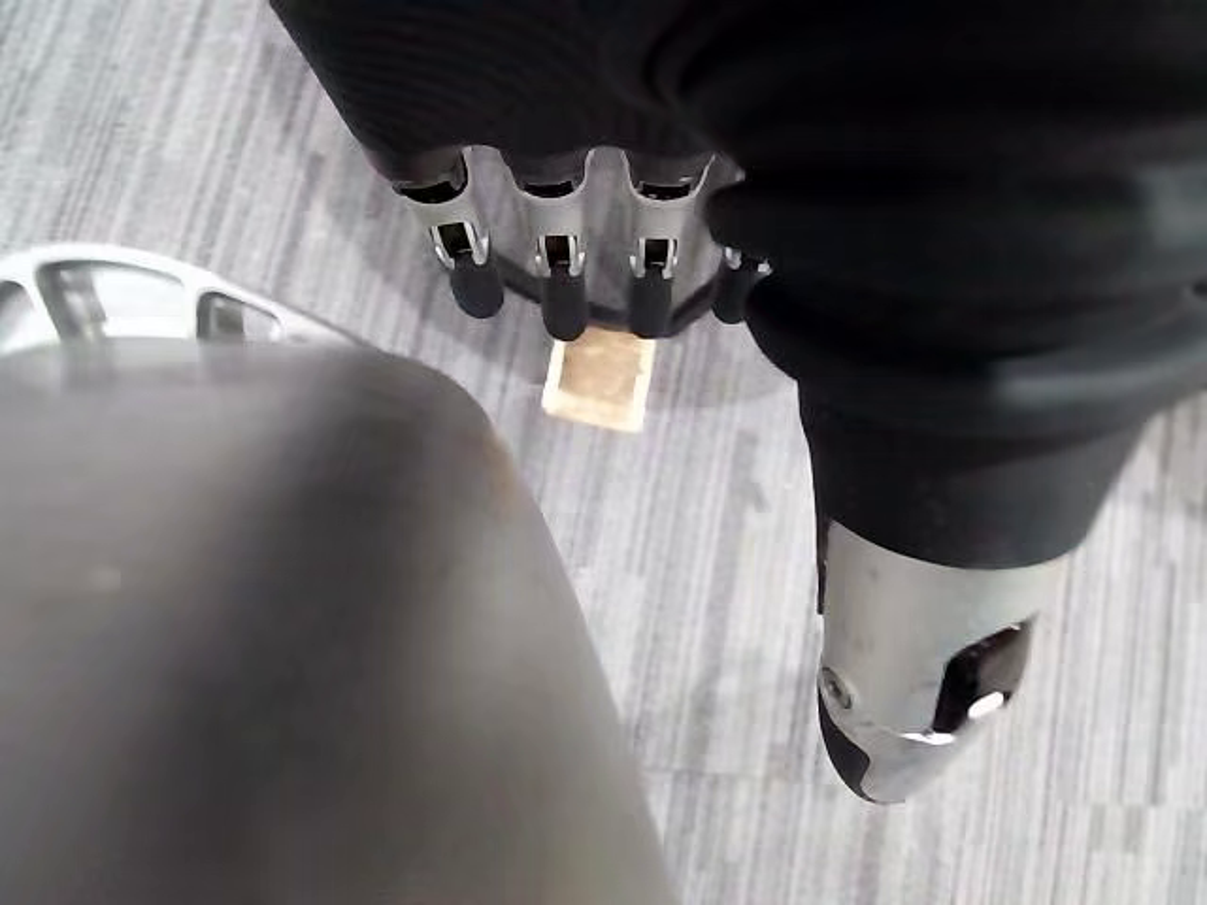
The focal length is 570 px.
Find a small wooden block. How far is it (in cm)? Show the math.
Location: (596, 385)
Endpoints: (550, 368), (648, 386)
Size in pixels = sqrt((648 - 550)^2 + (386 - 368)^2) = 100 px
Physical size: about 11.4 cm
Depth = focal length * physical size / size in pixels = 570 * 11.4 / 100 = 65.0 cm
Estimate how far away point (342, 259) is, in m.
0.573
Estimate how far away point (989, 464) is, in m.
0.064
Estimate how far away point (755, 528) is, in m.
0.699
